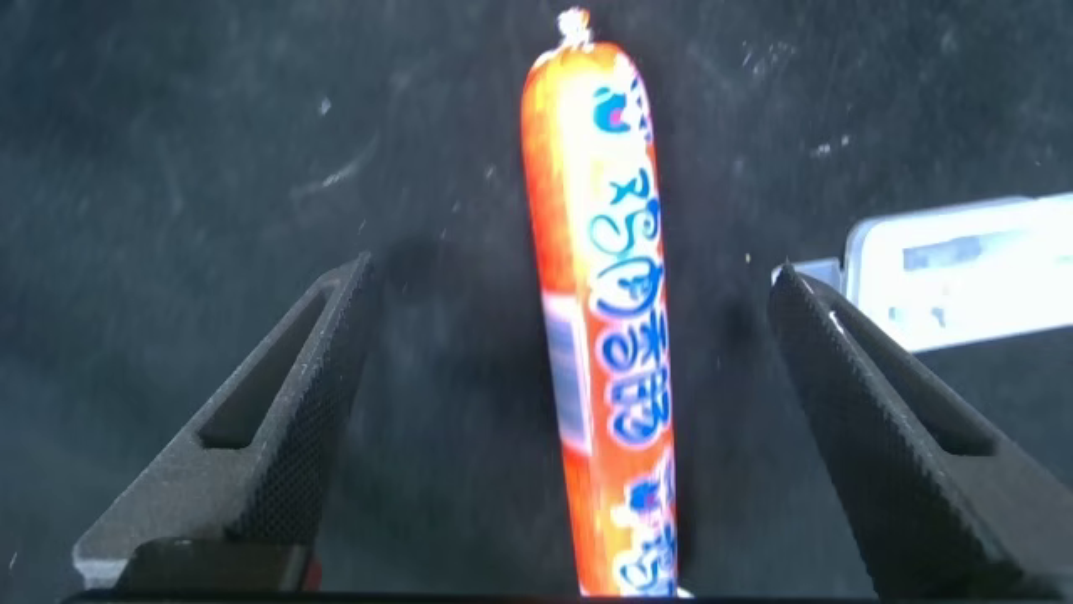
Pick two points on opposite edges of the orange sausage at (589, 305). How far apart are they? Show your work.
Physical size ≈ 2.8 cm
Endpoints: (543, 310), (666, 297)
Apparent size = √((666 - 543)² + (310 - 297)²) = 124 px
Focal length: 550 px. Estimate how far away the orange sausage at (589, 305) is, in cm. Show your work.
Depth = focal length × physical size / apparent size = 550 × 2.8 / 124 = 12.4 cm
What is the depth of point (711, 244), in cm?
14.2
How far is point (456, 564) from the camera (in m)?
0.166
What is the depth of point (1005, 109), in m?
0.139
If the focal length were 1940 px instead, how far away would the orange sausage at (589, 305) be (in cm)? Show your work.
Depth = focal length × physical size / apparent size = 1940 × 2.8 / 124 = 43.8 cm
